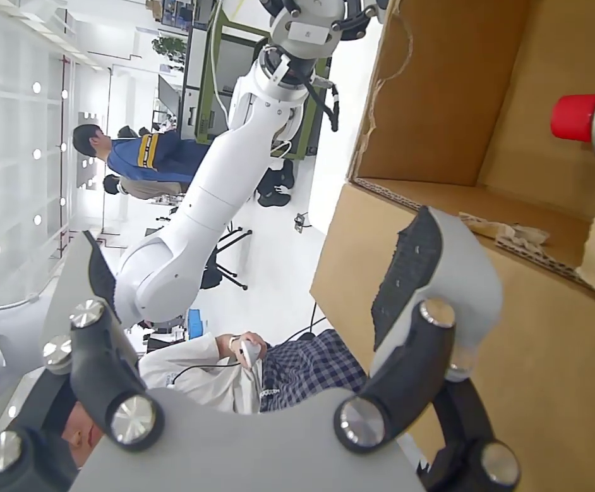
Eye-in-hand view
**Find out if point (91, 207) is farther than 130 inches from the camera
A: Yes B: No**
A

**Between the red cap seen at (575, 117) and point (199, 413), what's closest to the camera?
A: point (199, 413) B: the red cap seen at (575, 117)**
A

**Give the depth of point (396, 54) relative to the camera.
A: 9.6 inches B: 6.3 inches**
A

